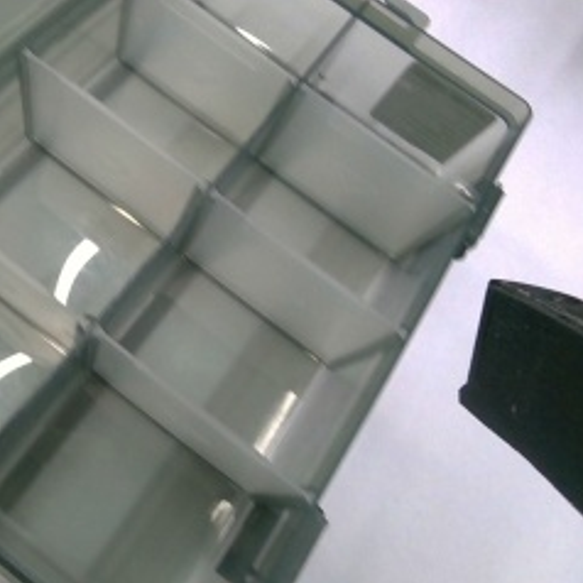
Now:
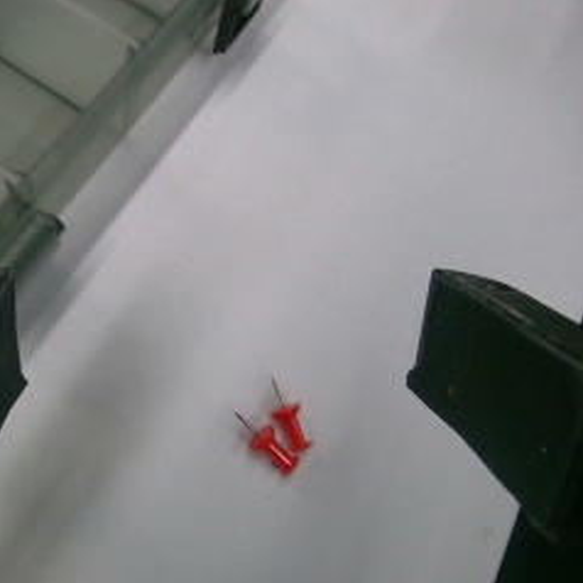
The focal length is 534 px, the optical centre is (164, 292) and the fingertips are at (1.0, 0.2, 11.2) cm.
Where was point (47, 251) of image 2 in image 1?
[315, 548]
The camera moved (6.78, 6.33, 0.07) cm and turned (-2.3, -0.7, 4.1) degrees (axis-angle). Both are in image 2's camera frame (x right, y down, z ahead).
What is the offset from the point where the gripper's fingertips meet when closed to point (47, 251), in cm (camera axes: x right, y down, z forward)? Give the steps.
Match in image 1: (315, 548)
Lens distortion: small
Corrected for the turn = (315, 548) rotated by (2.3, 0.7, -4.1) degrees = (336, 512)
Disparity in x = 336 - 47 = 289 px
Pixels from centre = 336 - 164 = 172 px
Depth = (focal length * move right - pixels from centre * move ahead) / disparity = (534 * 6.78 - 172 * 0.07) / 289 = (3620.52 - 12.04) / 289 = 3608.48 / 289 = 12.5 cm
Right of the camera = (x - centre x) * depth / focal length = (47 - 164) * 12.5 / 534 = -2.7 cm
Down from the camera = (y - centre y) * depth / focal length = (251 - 292) * 12.5 / 534 = -1.0 cm
Offset = (right, down, depth) - fingertips = (-2.7, -1.0, 12.5) - (1.0, 0.2, 11.2) = (-3.7, -1.2, 1.3) cm
Is that point where the fingertips would close? no
